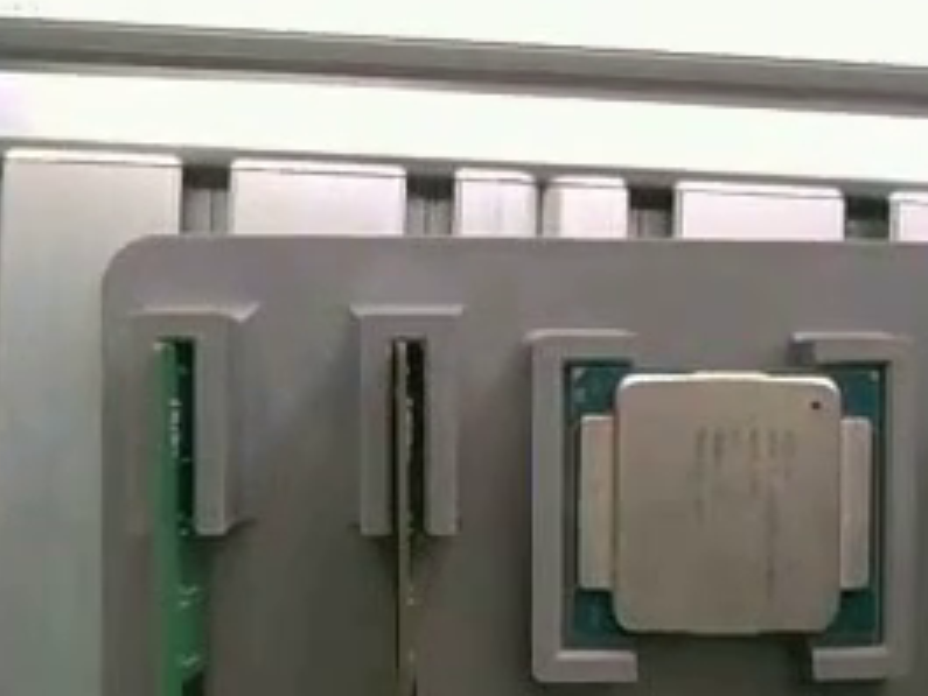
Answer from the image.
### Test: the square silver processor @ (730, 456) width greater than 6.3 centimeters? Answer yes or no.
no

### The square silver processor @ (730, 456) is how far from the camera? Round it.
23 centimeters from the camera.

